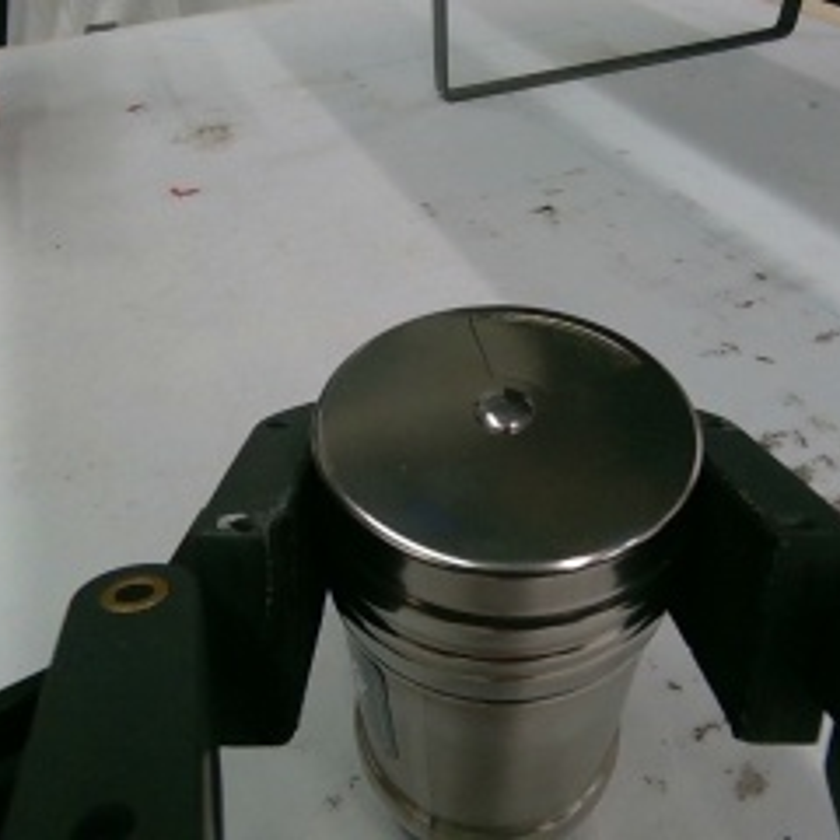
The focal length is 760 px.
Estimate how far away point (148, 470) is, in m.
0.184
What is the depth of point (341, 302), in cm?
23.3
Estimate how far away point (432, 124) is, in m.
0.330
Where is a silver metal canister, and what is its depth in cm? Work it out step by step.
Location: (505, 428)
Edges: (334, 574), (659, 574)
Apparent span = 659 − 334 = 325 px
Actual span ≈ 2.8 cm
Distance = focal length × actual span / apparent span = 760 × 2.8 / 325 = 6.5 cm
